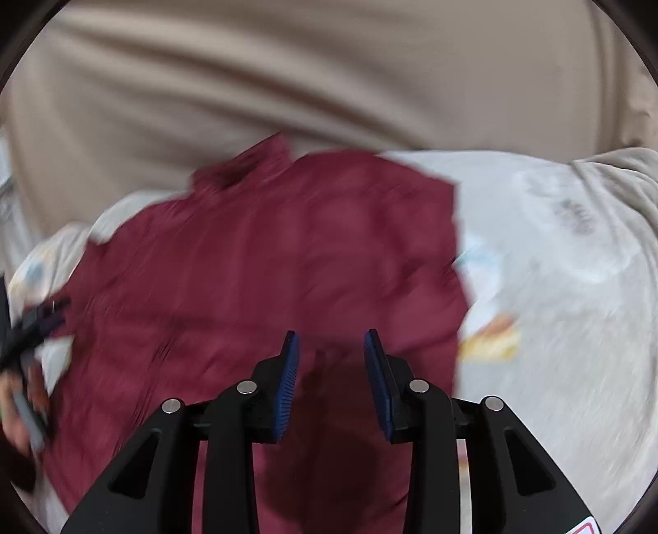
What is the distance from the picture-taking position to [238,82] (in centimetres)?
25.0

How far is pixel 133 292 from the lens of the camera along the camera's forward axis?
27.8cm

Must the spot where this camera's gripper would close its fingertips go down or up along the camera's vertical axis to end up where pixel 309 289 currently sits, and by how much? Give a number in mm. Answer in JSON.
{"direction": "up", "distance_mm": 26}

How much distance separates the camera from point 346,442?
0.410ft

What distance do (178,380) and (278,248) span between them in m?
0.15

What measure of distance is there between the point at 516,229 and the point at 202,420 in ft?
0.95

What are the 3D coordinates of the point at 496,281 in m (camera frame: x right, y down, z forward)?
(0.144, 0.004, 0.185)

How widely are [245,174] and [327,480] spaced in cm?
38.1

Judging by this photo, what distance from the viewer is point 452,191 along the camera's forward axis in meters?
0.21

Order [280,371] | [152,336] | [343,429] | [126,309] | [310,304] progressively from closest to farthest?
[280,371] < [343,429] < [310,304] < [152,336] < [126,309]

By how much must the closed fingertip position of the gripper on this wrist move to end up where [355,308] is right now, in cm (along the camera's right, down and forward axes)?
(1.7, -1.4, 4.5)

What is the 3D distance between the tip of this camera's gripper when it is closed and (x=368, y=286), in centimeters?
6.5

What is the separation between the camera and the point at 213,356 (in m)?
0.19

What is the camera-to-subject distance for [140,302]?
0.850 ft

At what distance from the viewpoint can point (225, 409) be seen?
2.52 inches

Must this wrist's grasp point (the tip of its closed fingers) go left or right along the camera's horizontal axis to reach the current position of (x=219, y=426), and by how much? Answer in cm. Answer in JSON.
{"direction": "left", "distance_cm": 3.1}

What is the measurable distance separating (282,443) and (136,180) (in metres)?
0.55

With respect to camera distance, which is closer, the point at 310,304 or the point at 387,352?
the point at 387,352

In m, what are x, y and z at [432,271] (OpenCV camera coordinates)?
(0.076, -0.004, 0.176)

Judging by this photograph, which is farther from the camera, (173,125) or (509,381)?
(173,125)

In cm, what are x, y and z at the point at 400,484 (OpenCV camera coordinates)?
(4.1, 11.8, 10.4)

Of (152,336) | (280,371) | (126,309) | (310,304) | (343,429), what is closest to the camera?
(280,371)

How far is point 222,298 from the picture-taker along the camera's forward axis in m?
0.22

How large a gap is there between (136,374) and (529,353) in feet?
1.15

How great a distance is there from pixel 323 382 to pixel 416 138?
336 millimetres

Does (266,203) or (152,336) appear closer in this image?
(152,336)

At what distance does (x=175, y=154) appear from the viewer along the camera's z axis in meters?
0.34
